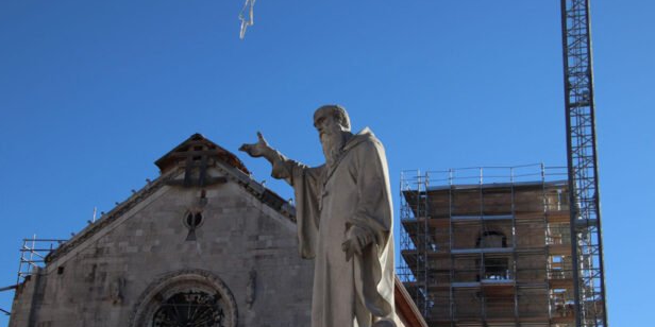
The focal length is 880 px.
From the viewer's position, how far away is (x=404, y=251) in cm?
3902

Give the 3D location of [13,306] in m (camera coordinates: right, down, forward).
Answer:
(-8.82, 4.01, 24.53)

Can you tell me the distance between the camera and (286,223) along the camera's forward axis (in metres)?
23.2

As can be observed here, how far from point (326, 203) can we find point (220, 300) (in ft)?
54.0

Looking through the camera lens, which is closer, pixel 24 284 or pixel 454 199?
pixel 24 284

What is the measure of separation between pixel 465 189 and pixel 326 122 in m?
33.2

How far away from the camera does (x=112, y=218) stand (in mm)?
24964

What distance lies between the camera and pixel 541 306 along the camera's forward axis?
37.2 m

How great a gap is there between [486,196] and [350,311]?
112ft

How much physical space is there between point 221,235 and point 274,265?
1901mm

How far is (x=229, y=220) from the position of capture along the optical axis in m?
23.9

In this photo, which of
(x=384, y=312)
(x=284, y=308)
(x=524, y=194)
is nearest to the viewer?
(x=384, y=312)

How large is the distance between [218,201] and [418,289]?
16249mm

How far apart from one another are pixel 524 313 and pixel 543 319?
39.3 inches

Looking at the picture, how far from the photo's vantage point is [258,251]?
75.8 ft

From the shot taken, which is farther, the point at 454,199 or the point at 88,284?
the point at 454,199

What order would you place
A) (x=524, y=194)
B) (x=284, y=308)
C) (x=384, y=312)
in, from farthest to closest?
(x=524, y=194)
(x=284, y=308)
(x=384, y=312)

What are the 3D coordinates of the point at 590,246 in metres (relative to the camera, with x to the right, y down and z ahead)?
(11.48, 3.64, 38.26)

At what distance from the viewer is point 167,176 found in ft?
83.0

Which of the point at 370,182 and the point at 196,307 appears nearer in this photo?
the point at 370,182

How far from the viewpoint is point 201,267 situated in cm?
2342

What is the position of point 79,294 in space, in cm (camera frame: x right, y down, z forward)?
(-681, 360, 2399)

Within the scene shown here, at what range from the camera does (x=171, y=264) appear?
23.7 meters
